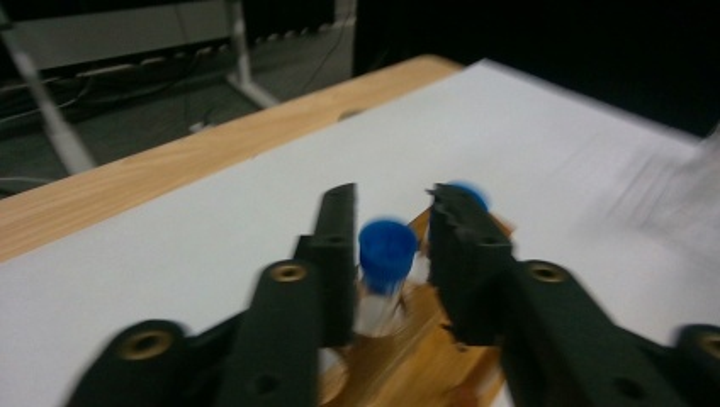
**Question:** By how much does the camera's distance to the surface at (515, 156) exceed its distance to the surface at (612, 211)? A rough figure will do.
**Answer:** 2 in

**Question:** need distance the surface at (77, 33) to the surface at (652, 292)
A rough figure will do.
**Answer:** 66 in

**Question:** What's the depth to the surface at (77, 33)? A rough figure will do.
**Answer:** 49 in

